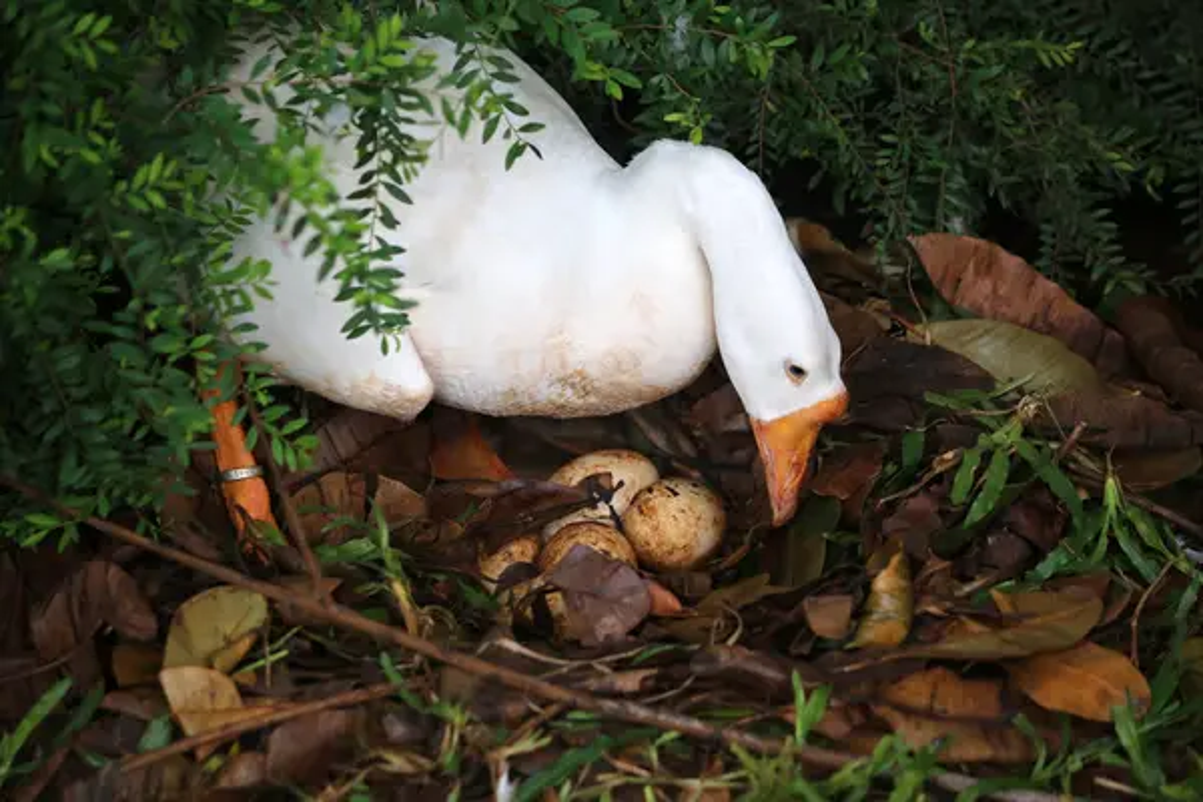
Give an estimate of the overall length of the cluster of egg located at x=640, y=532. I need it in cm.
Somewhere around 19 centimeters.
